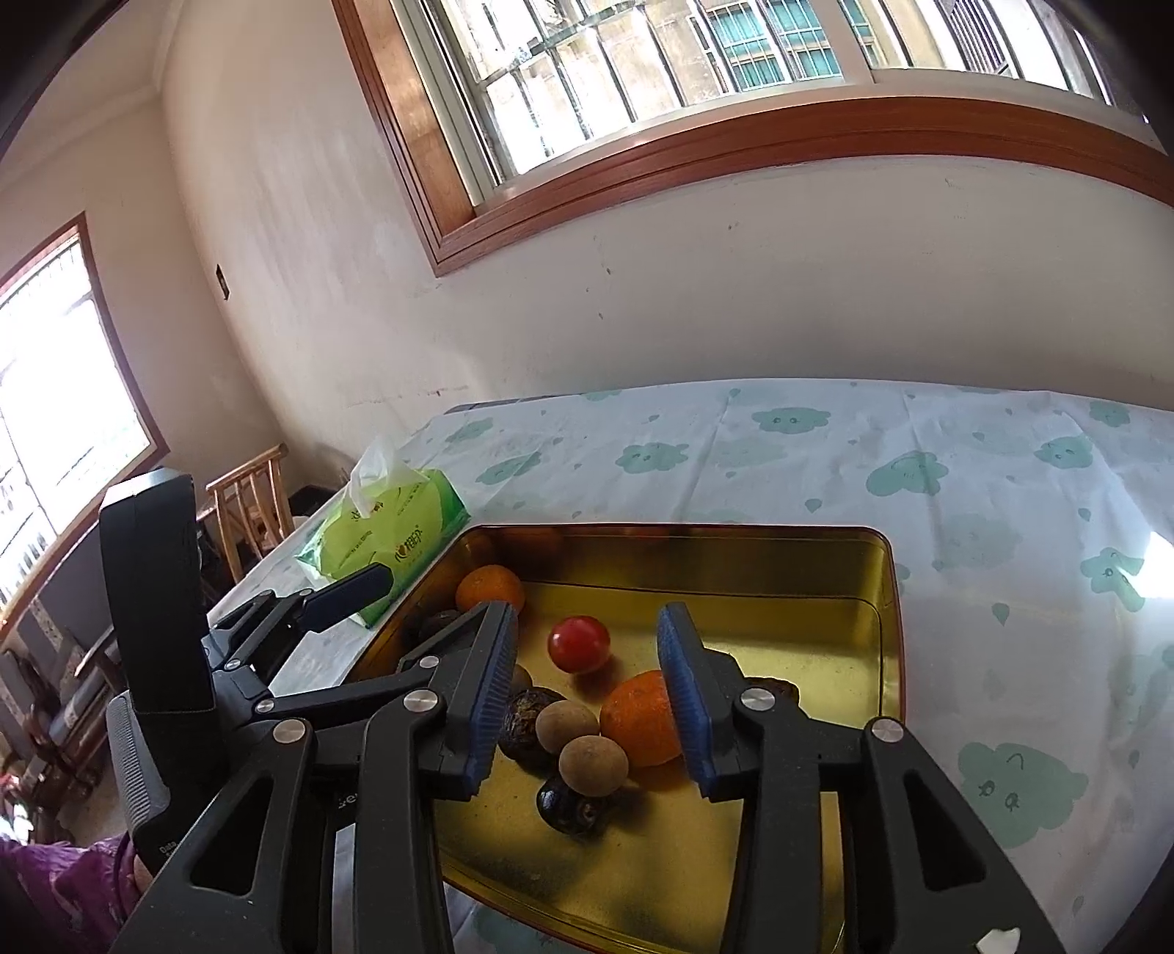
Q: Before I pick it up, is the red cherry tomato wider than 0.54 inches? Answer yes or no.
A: Yes.
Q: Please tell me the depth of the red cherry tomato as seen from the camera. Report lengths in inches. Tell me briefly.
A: Close to 7.8 inches.
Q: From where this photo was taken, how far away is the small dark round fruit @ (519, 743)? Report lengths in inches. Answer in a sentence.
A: The small dark round fruit @ (519, 743) sits about 6.7 inches away.
